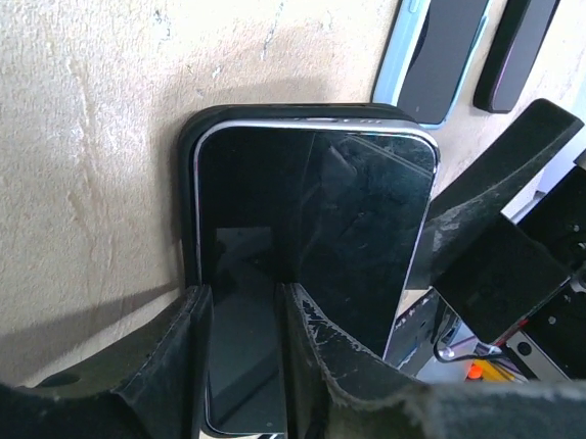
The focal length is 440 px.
Input: which one is more distant the spot at pixel 57,37 or the light blue phone case located at 401,55
Output: light blue phone case located at 401,55
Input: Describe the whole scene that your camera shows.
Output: A glossy dark slab with a silvery rim, set against a black case-like edge, lies in front of your two black gripper fingers on a pale, worn surface. Near the top right are a light-blue-edged, phone-shaped item and a slim black one. Dark mechanical parts and some clutter fill the right side.
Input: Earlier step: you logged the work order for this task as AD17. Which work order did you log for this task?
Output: Work order AD17
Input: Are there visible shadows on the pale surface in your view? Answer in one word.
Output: Yes
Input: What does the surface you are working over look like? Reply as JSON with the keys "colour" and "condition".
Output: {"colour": "beige", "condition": "worn and marked"}
Input: What is the depth separation between the black case located at 187,174 and the spot at pixel 359,15, the farther of the two in cm?
Output: 5
